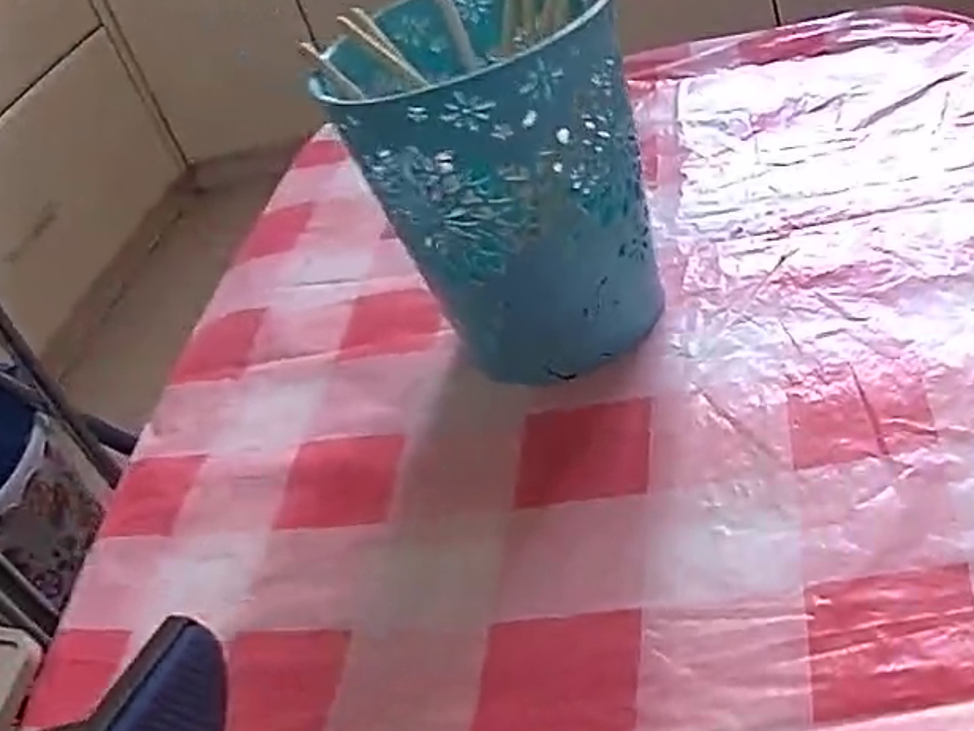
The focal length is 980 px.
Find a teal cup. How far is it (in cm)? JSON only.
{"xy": [514, 200], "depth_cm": 37.2}
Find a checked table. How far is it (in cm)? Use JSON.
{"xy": [770, 405], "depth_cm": 39.4}
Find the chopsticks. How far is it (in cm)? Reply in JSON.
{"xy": [460, 43], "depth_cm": 42.1}
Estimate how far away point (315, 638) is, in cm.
35.7
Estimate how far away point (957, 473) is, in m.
0.341
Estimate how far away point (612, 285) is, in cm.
42.1
